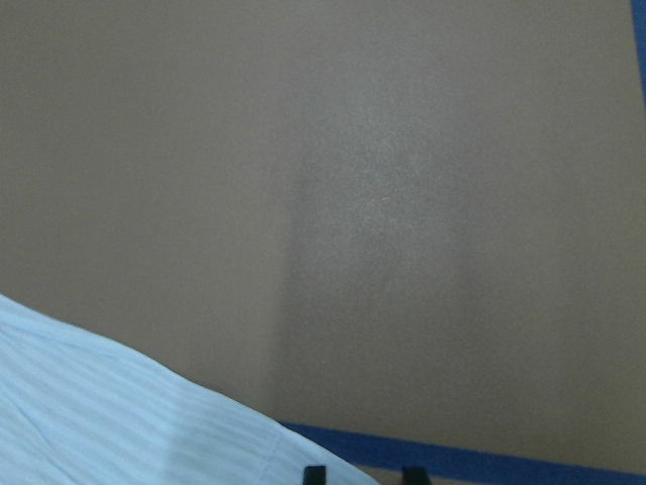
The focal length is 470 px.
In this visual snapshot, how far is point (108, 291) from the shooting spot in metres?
0.184

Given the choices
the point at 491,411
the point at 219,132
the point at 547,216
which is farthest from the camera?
the point at 219,132

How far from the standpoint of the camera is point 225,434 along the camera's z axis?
0.161 metres

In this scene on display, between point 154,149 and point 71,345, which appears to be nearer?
point 71,345

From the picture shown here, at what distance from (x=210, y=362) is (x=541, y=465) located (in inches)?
4.70

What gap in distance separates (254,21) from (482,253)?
0.516 feet

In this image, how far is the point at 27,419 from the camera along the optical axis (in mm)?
166

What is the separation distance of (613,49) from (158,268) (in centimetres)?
22.7

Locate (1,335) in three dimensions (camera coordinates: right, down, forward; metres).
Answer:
(-0.123, 0.036, 0.178)

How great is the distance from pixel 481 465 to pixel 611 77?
0.581 ft

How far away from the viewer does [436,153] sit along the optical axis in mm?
201

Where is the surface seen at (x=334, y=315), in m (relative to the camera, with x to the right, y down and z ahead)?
(0.004, 0.028, 0.177)

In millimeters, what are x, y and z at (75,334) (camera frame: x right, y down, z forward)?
(-94, 36, 177)

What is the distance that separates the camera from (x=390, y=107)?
0.210m

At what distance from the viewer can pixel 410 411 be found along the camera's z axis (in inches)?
6.43

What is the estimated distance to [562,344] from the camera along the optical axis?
170 millimetres

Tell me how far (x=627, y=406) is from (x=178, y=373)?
0.522ft

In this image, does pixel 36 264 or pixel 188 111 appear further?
pixel 188 111

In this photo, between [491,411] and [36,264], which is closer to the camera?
[491,411]

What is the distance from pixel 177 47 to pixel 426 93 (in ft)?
0.402

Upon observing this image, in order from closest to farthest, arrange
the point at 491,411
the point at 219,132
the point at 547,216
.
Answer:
the point at 491,411 → the point at 547,216 → the point at 219,132

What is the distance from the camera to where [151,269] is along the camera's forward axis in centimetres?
18.6

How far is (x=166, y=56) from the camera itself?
22.6 cm
